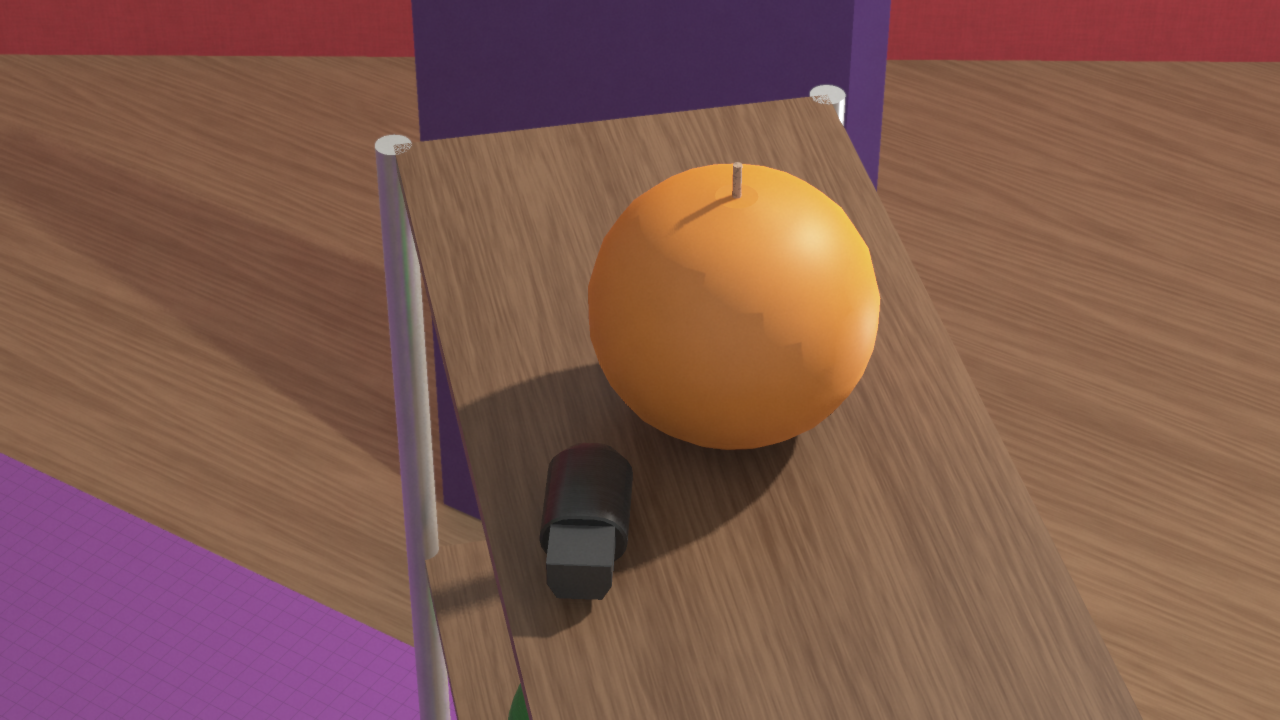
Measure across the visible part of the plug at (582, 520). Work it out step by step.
Actual size ≈ 2.3 cm
Edge pixels: (542, 517), (628, 525)
Size in pixels = √((628 − 542)² + (525 − 517)²) = 86 px
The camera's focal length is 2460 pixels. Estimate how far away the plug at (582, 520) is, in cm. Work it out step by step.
Distance = focal length × actual size ÷ size in pixels = 2460 × 2.3 ÷ 86 = 65.8 cm
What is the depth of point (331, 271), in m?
3.28
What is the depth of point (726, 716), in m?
0.62
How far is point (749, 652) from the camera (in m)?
0.64
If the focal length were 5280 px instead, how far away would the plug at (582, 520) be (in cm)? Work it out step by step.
Distance = focal length × actual size ÷ size in pixels = 5280 × 2.3 ÷ 86 = 141.2 cm
